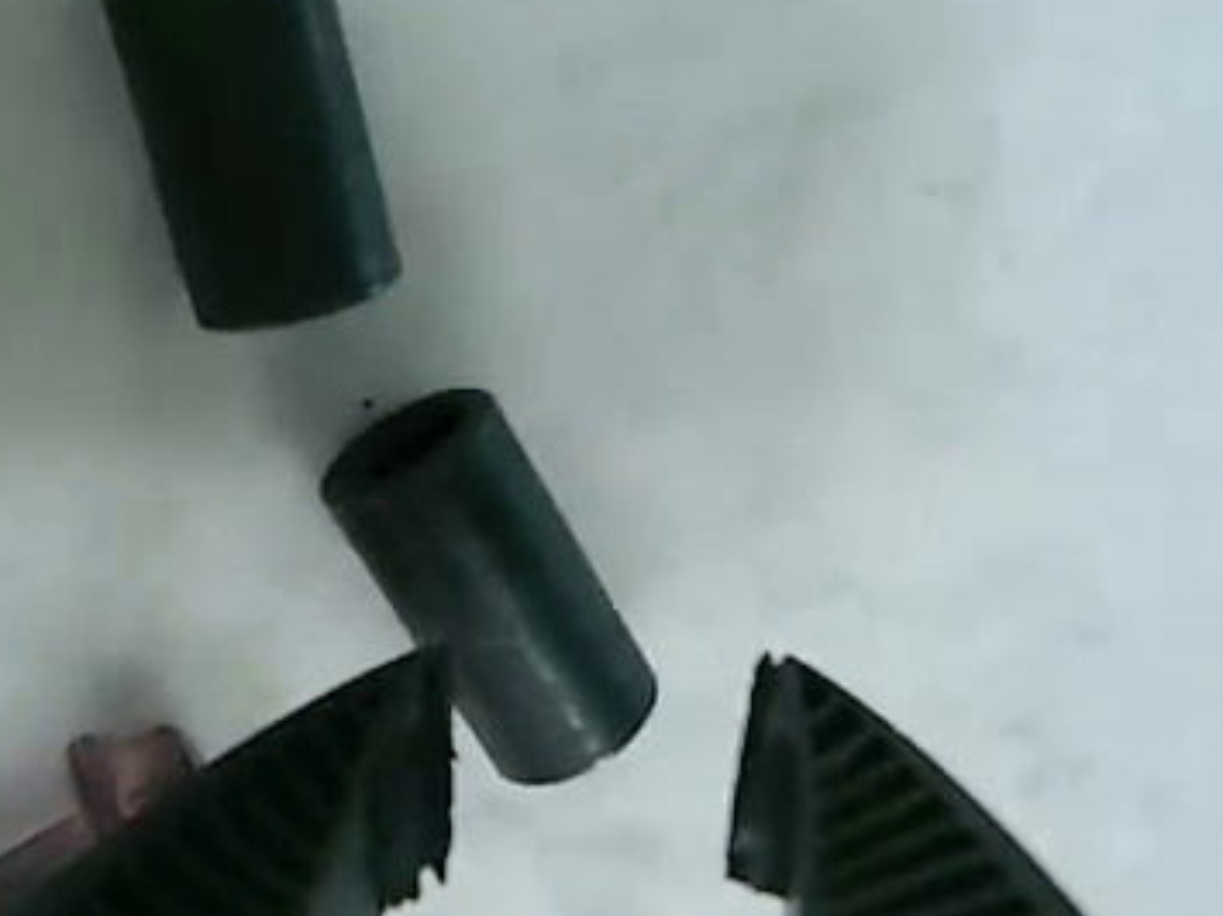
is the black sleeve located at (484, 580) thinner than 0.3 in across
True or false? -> false
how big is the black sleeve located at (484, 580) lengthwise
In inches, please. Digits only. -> 1.5
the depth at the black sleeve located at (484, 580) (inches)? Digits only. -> 5.5
